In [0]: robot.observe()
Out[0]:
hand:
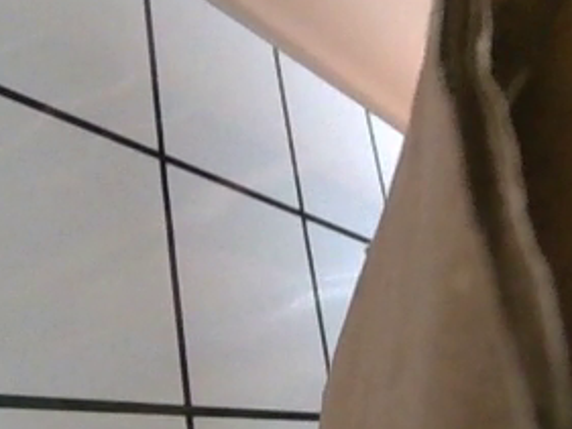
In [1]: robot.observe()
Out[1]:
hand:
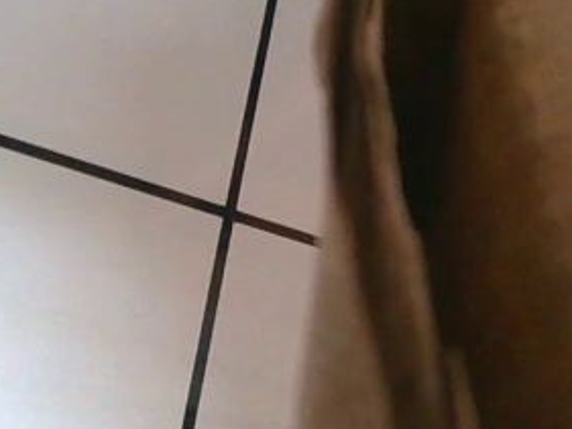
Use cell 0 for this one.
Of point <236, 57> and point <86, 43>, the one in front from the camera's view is point <86, 43>.
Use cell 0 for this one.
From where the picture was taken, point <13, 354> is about 231 mm away.
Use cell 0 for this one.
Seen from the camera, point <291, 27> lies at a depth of 457 mm.
